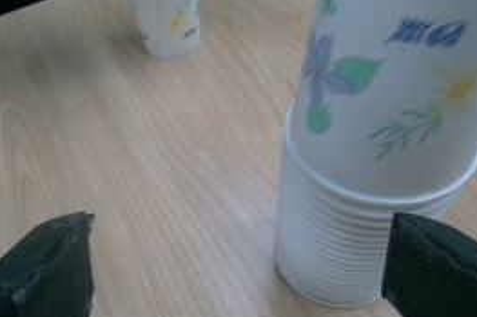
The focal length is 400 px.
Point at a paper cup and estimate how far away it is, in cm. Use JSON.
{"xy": [167, 24], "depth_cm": 33.2}
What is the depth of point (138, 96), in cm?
34.0
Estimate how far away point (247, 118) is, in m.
0.310
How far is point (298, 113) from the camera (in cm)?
14.3
